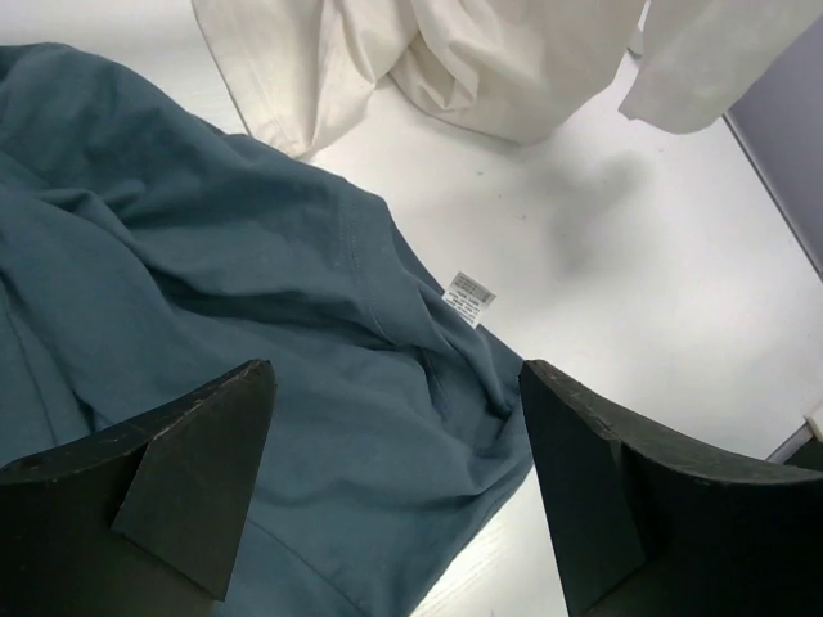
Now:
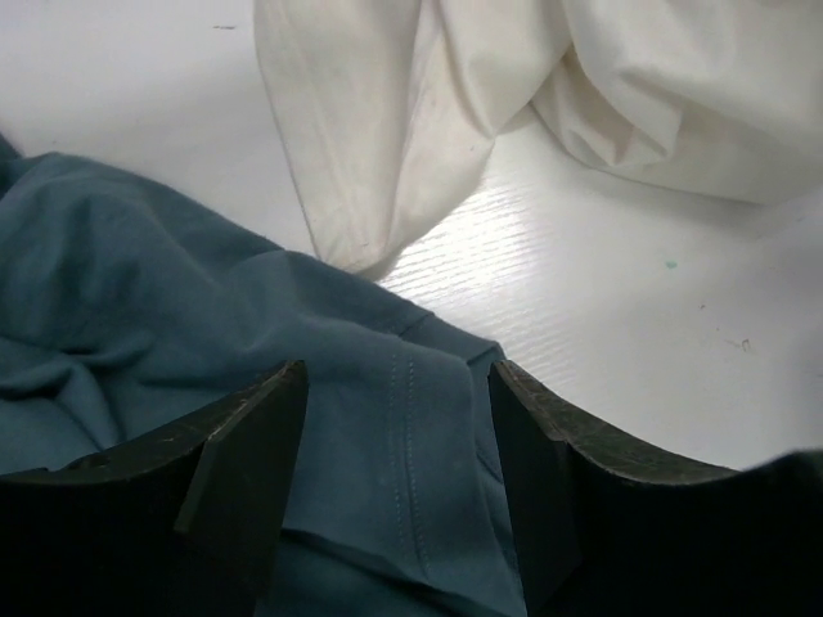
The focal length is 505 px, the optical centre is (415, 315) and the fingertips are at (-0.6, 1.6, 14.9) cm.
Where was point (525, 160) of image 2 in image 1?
[390, 106]
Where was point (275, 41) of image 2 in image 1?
[212, 6]
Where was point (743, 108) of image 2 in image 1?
[509, 72]
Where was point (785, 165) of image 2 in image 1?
[531, 113]
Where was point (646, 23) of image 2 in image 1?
[459, 20]
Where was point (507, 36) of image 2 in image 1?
[380, 23]
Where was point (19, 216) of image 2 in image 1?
[51, 69]
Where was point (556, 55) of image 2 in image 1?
[407, 40]
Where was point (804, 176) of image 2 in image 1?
[540, 122]
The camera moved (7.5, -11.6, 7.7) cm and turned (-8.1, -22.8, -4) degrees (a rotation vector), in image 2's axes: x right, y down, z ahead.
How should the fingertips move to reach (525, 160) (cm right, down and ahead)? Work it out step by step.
Same point in image 1: (390, 106)
Lens distortion: small
Corrected for the turn = (390, 106) rotated by (8.1, 22.8, 4) degrees = (625, 3)
Disparity in y = 3 - 160 = -157 px
Pixels from centre = 3 - 315 = -312 px
Depth = (focal length * move down - pixels from centre * move ahead) / disparity = (505 * (-11.6) - (-312) * 7.7) / (-157) = (-5858 - (-2402.4)) / (-157) = -3455.6 / (-157) = 22.0 cm
Right of the camera = (x - centre x) * depth / focal length = (525 - 415) * 22.0 / 505 = 4.8 cm
Down from the camera = (y - centre y) * depth / focal length = (160 - 315) * 22.0 / 505 = -6.8 cm
From the fingertips = (right, down, depth) - fingertips = (4.8, -6.8, 22.0) - (-0.6, 1.6, 14.9) = (5.4, -8.4, 7.1) cm
Between the fingers? no
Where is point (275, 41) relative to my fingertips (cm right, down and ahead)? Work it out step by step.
Same point in image 1: (212, 6)
Lens distortion: small
Corrected for the turn = (212, 6) rotated by (8.1, 22.8, 4) degrees = (439, -83)
Disparity in x = 439 - 275 = 164 px
Pixels from centre = 439 - 415 = 24 px
Depth = (focal length * move right - pixels from centre * move ahead) / disparity = (505 * 7.5 - 24 * 7.7) / 164 = (3787.5 - 184.8) / 164 = 3602.7 / 164 = 22.0 cm
Right of the camera ~ -6.2 cm
Down from the camera ~ -12.1 cm
From the fingertips = (right, down, depth) - fingertips = (-6.2, -12.1, 22.0) - (-0.6, 1.6, 14.9) = (-5.6, -13.7, 7.1) cm
Between the fingers? no
